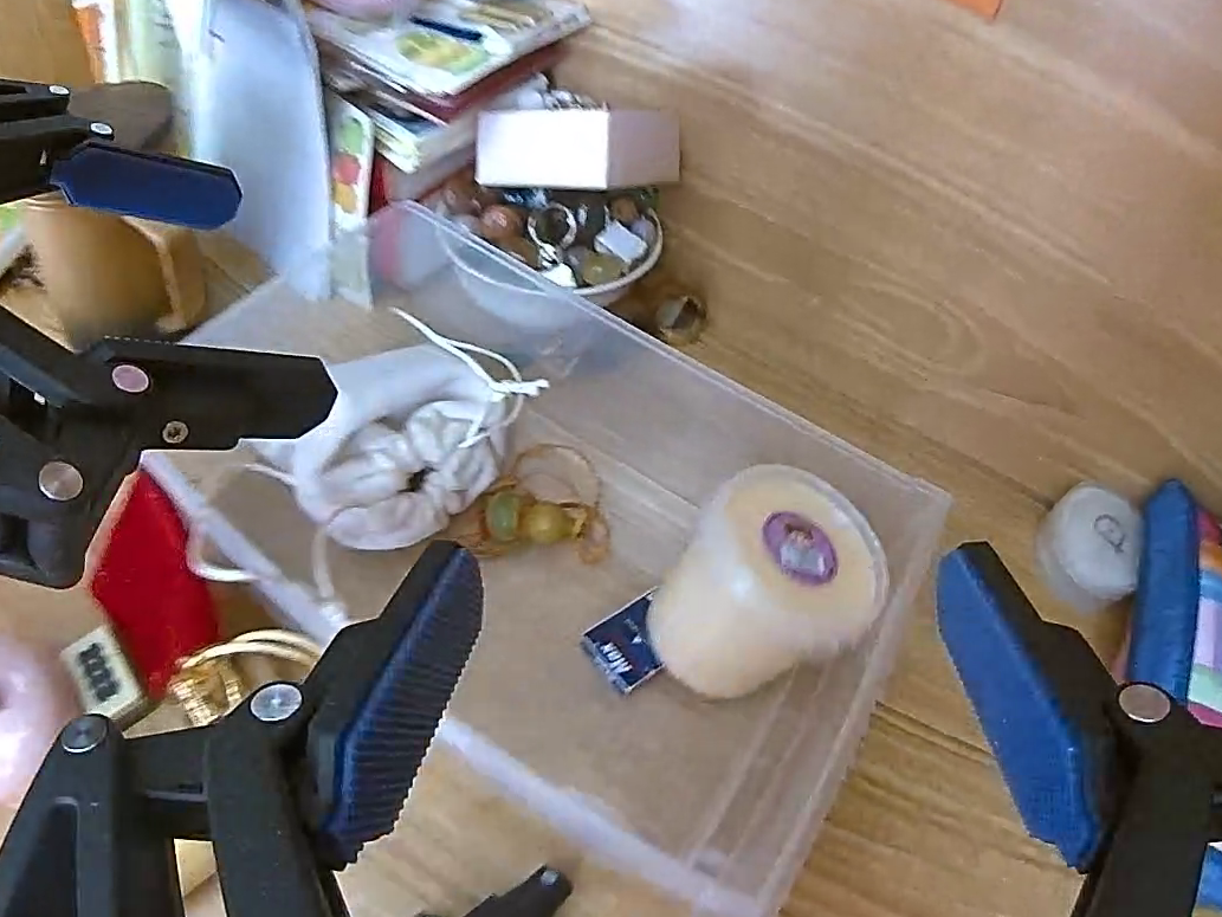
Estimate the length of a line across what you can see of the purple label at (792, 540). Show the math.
Real size ≈ 2.8 cm
Edges: (769, 517), (831, 579)
Size in pixels = √((831 - 769)² + (579 - 517)²) = 88 px
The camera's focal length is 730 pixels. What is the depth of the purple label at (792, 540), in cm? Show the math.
Distance from the camera = focal length · real size / size in pixels = 730 · 2.8 / 88 = 23.2 cm
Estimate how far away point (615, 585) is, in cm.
27.6
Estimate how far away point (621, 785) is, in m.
0.222
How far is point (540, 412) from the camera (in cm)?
32.0
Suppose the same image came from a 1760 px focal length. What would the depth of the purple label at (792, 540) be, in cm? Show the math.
Distance from the camera = focal length · real size / size in pixels = 1760 · 2.8 / 88 = 56.0 cm
